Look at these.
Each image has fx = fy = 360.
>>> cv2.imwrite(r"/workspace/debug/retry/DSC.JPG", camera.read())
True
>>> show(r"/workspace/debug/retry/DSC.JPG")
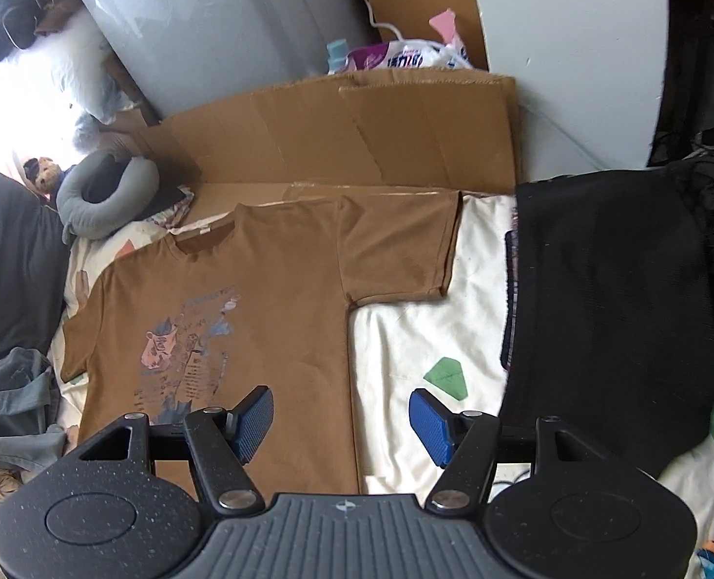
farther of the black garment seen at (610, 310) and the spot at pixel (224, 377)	The spot at pixel (224, 377)
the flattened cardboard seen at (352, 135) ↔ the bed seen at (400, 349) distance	35.2 cm
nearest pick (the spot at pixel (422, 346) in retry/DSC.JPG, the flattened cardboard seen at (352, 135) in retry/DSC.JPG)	The spot at pixel (422, 346) in retry/DSC.JPG
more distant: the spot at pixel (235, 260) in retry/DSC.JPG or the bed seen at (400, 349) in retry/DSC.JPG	The spot at pixel (235, 260) in retry/DSC.JPG
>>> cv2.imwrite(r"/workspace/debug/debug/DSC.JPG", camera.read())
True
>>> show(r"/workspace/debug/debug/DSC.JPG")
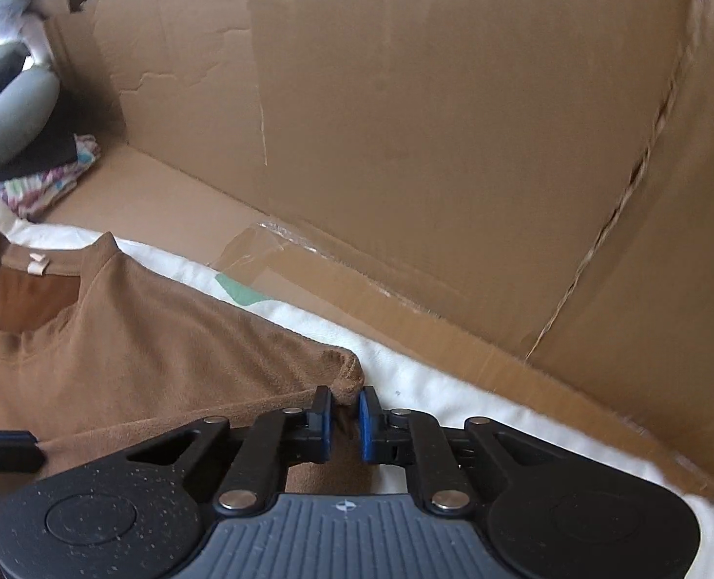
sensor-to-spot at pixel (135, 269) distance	20.3 cm
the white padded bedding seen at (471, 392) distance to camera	17.1 cm
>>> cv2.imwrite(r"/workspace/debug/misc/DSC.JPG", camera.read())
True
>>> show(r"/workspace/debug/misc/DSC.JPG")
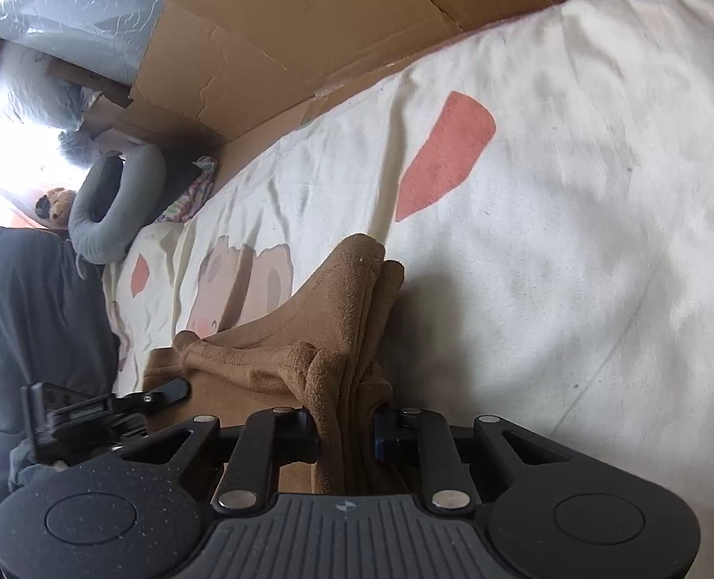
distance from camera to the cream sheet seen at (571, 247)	11.7 cm
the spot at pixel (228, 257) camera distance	34.7 cm
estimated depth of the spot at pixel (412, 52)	26.7 cm
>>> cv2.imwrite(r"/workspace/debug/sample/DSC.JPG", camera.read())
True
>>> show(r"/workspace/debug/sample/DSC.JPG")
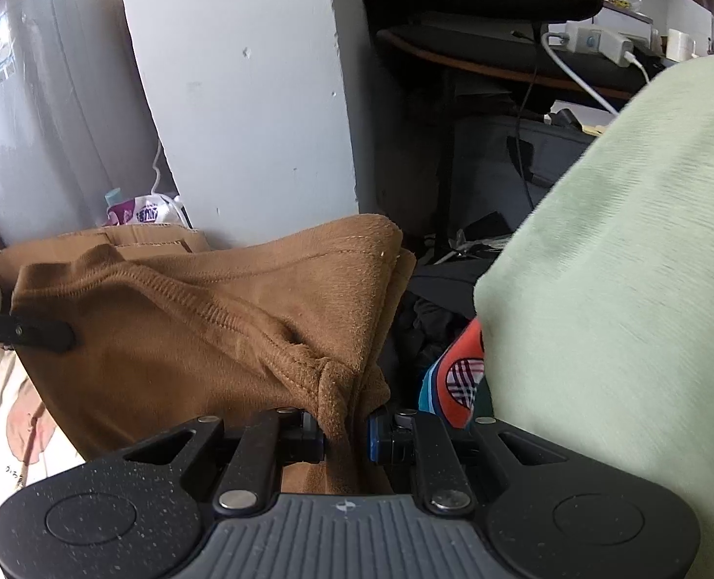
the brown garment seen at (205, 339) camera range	14.0 cm
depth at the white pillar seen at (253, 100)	35.8 cm
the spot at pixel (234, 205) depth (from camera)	45.9 cm
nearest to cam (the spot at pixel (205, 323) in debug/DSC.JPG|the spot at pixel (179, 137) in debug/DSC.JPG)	The spot at pixel (205, 323) in debug/DSC.JPG
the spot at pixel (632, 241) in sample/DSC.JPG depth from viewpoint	8.7 cm
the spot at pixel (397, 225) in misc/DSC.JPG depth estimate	19.0 cm
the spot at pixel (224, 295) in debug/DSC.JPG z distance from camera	21.2 cm
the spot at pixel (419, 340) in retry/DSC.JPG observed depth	43.8 cm
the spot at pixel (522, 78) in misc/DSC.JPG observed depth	14.8 cm
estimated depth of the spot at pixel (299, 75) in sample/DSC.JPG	33.6 cm
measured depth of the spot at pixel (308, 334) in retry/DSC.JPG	48.7 cm
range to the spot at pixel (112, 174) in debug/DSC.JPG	35.4 cm
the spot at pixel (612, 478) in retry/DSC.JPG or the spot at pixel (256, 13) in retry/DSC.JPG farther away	The spot at pixel (256, 13) in retry/DSC.JPG
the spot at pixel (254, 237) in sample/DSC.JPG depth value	49.4 cm
